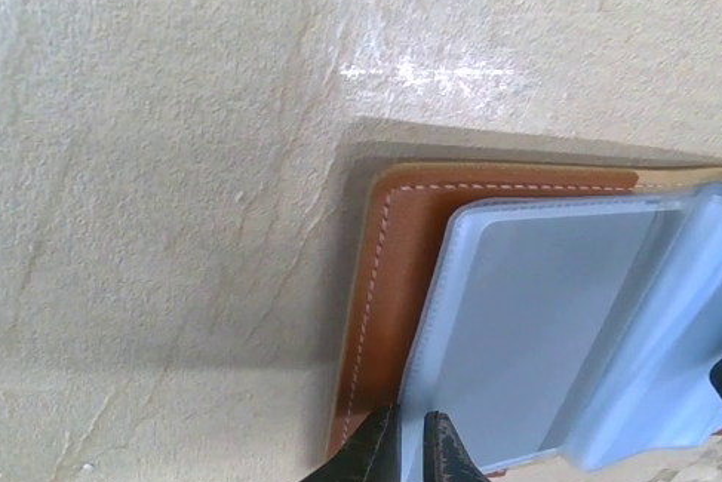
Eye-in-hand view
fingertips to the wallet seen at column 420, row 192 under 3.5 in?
Yep

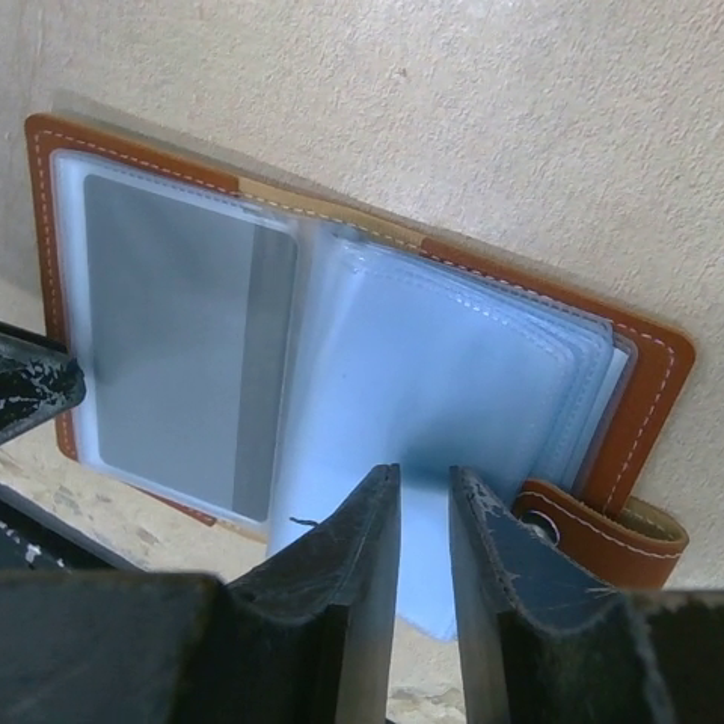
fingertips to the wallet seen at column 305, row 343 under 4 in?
Yep

